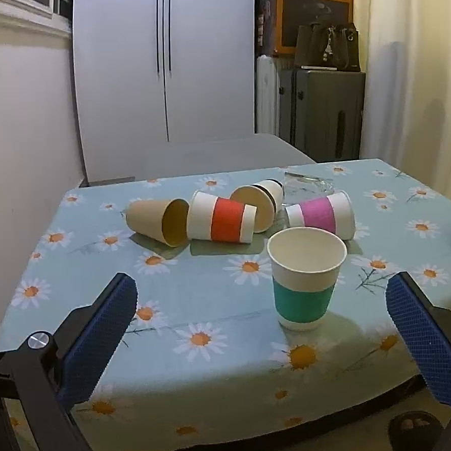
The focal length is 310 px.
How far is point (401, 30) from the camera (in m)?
1.077
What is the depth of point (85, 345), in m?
0.071
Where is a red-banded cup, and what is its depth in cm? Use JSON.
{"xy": [222, 217], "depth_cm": 42.4}
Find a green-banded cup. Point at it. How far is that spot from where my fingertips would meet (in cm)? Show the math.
Where the fingertips would meet: at (263, 271), depth ≈ 13.1 cm
Green-banded cup: at (305, 278), depth ≈ 25.9 cm
Ahead = object depth - fingertip depth = 25.9 - 13.1 = 12.8 cm
Right of the fingertips ≈ 3.6 cm
Down from the fingertips ≈ 4.2 cm
Distance = √(ahead² + right² + down²) = √(12.8² + 3.6² + 4.2²) = 13.9 cm
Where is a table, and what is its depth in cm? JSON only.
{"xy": [211, 362], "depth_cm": 26.0}
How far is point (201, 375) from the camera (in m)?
0.246
